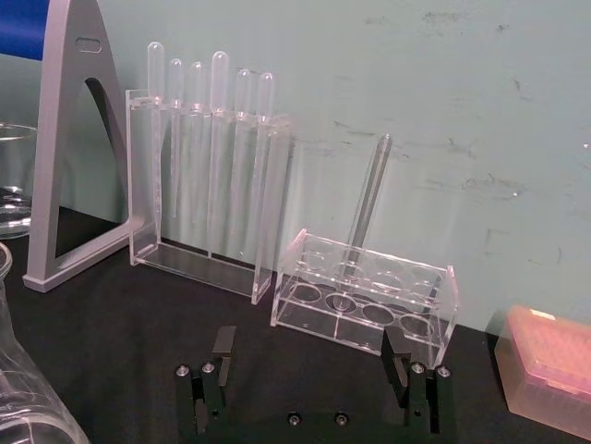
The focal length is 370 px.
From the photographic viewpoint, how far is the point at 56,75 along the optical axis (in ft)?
1.010

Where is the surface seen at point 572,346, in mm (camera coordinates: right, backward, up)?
(231, -299, -103)

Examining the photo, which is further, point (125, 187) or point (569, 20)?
point (125, 187)

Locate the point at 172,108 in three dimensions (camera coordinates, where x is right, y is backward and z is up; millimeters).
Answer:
(-115, -344, 108)

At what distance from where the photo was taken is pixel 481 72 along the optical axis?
0.306m

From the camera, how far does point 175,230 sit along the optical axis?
464mm

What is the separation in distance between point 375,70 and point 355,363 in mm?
264

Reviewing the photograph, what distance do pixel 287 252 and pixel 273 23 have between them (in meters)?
0.218

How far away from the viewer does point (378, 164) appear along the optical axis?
0.360m

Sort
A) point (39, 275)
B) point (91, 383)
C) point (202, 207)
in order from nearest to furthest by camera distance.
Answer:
1. point (91, 383)
2. point (39, 275)
3. point (202, 207)

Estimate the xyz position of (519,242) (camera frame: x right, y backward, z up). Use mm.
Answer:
(215, -343, -20)

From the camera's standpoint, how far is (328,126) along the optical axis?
1.191 ft

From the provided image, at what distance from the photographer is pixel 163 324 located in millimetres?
328

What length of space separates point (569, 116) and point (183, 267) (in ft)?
1.292

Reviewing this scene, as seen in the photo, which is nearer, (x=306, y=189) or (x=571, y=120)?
(x=571, y=120)

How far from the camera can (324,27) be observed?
1.090 ft

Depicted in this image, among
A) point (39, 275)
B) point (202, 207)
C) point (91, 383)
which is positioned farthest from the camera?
point (202, 207)

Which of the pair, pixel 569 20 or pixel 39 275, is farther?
pixel 39 275

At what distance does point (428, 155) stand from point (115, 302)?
328 mm

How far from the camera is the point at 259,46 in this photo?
357mm

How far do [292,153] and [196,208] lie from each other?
142mm

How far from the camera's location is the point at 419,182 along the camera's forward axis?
0.353 meters

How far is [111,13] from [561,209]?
1.626 ft
